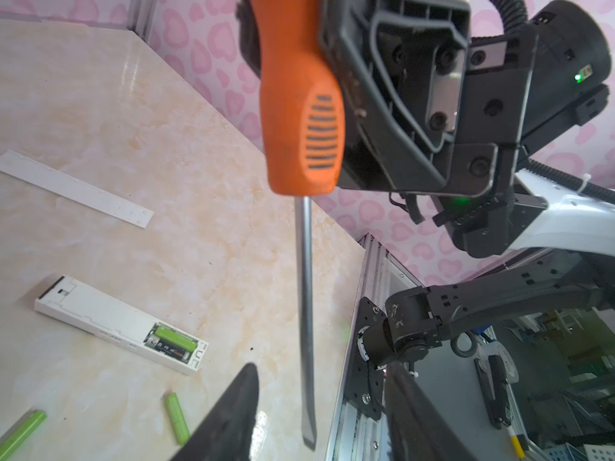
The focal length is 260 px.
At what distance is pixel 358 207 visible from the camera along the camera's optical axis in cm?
70.1

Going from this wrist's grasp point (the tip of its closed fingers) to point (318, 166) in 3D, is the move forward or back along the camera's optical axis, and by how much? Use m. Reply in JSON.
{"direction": "back", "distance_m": 0.024}

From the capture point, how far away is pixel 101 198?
0.340 m

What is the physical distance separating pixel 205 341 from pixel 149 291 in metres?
0.086

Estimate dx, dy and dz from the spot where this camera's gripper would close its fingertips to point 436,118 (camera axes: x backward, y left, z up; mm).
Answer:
(-5, -47, 92)

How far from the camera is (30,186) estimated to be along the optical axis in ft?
0.998

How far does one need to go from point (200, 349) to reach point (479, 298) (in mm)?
359

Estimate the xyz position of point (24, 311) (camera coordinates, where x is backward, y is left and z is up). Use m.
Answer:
(-0.247, 0.255, -0.068)

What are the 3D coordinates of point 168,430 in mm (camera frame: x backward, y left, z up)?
(-256, 133, -180)

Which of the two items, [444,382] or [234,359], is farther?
[444,382]

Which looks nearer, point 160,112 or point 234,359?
point 234,359

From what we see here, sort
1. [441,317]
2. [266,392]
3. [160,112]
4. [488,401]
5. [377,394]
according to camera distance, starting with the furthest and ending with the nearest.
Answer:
[488,401] → [160,112] → [377,394] → [441,317] → [266,392]

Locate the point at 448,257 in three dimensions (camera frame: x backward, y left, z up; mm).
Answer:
(-683, -386, -68)

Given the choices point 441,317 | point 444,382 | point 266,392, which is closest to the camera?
point 266,392

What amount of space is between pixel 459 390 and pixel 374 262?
32.4cm

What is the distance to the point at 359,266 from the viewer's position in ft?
1.985

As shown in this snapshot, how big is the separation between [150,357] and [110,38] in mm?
577

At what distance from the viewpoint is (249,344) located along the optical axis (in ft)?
1.141

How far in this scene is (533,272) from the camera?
1.062ft

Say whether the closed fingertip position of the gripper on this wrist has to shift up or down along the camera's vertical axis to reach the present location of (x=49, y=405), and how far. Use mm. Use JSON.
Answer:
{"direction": "down", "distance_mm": 83}

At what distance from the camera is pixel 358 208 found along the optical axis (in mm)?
703

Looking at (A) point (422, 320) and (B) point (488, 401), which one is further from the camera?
(B) point (488, 401)

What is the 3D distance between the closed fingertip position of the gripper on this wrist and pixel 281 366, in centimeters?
29.3

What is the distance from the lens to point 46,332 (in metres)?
0.247

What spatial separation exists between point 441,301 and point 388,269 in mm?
302

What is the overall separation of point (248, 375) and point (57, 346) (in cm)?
26.6

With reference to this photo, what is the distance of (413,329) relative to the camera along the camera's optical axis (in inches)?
14.42
